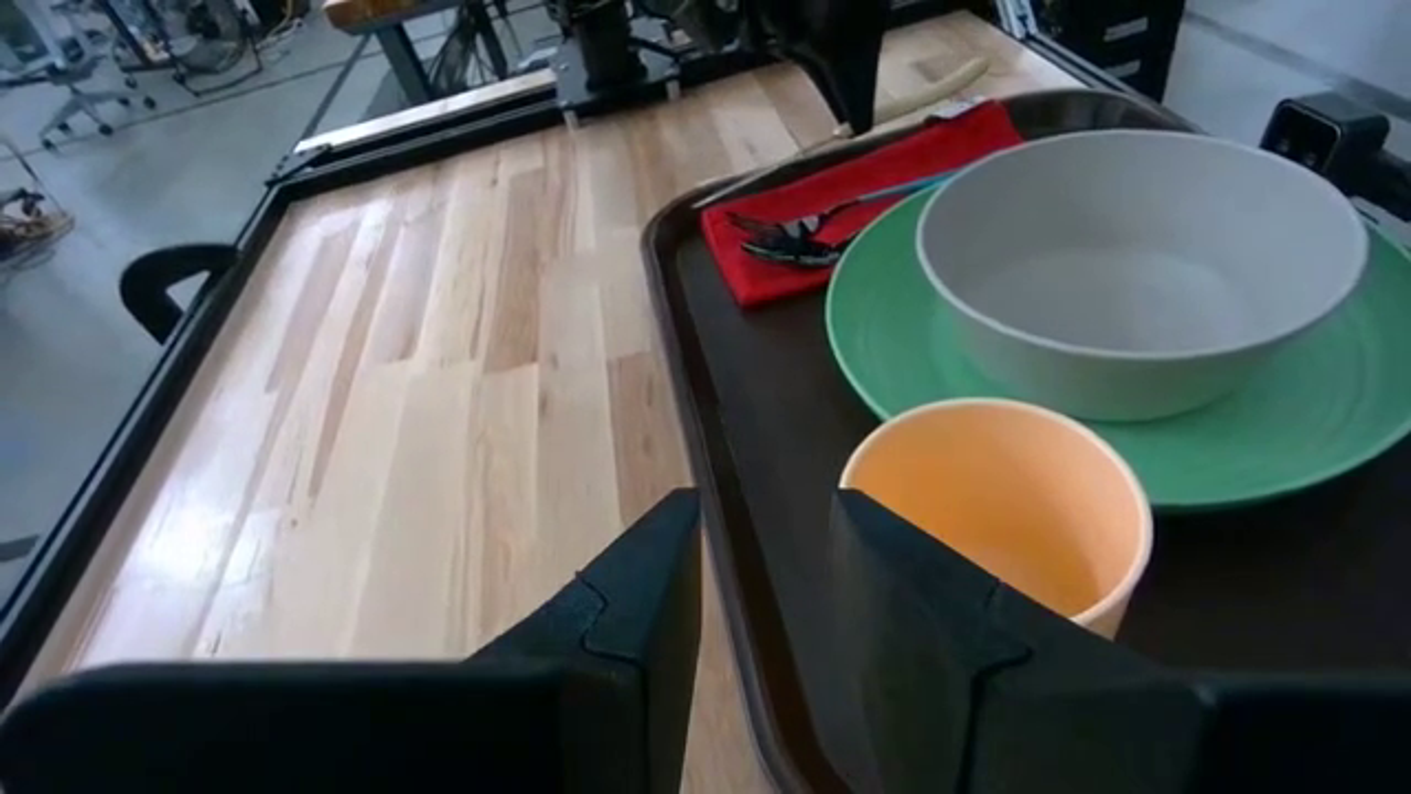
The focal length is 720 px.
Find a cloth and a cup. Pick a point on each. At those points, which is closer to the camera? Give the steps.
Cloth: at (949, 144), depth ≈ 50.5 cm
Cup: at (986, 470), depth ≈ 24.9 cm
Compare the depths: 24.9 < 50.5
Answer: cup
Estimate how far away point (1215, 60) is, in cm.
212.8
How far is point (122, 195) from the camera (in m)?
3.48
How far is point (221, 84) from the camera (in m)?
4.48
